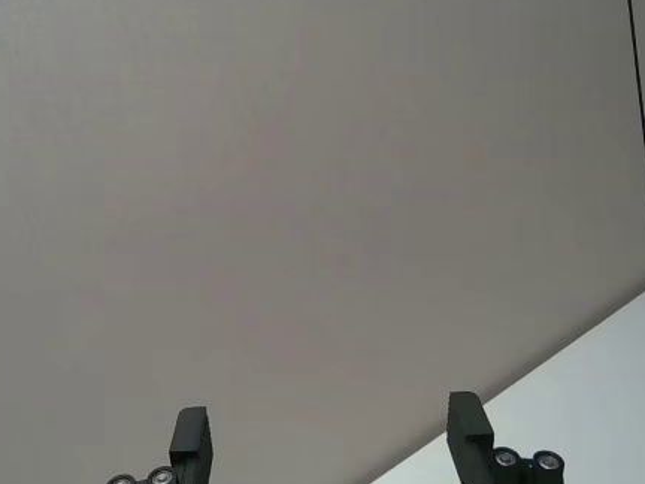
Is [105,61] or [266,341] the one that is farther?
[266,341]

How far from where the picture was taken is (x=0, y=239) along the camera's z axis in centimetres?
28.3

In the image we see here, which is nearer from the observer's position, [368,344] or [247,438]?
[247,438]

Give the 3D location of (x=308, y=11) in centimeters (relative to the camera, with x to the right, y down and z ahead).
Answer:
(-0.9, -13.9, 35.0)

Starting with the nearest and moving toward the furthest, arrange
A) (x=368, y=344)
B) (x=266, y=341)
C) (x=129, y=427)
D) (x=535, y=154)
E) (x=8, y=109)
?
(x=8, y=109), (x=129, y=427), (x=266, y=341), (x=368, y=344), (x=535, y=154)

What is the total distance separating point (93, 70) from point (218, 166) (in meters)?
0.086

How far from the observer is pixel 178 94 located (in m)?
0.317

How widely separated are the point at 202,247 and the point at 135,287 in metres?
0.045

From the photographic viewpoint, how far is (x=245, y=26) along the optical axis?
0.330 meters

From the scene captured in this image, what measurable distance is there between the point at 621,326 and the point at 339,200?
0.837 ft

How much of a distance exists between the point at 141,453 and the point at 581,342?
332 mm

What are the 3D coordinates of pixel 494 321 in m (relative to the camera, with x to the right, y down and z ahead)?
(0.145, 0.067, 0.505)

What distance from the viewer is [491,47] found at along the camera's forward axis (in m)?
0.439

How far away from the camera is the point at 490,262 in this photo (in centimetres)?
48.8

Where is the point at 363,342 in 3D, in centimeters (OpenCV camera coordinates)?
(2.9, 7.3, 42.9)

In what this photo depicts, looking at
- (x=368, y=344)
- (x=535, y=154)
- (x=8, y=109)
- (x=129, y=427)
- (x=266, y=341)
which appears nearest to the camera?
(x=8, y=109)

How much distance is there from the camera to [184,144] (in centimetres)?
32.5

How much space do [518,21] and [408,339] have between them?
256 millimetres

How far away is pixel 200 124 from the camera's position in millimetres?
328

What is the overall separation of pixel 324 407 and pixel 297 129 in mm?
196

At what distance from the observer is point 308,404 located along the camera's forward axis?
0.411m

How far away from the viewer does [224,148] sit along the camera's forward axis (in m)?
0.339
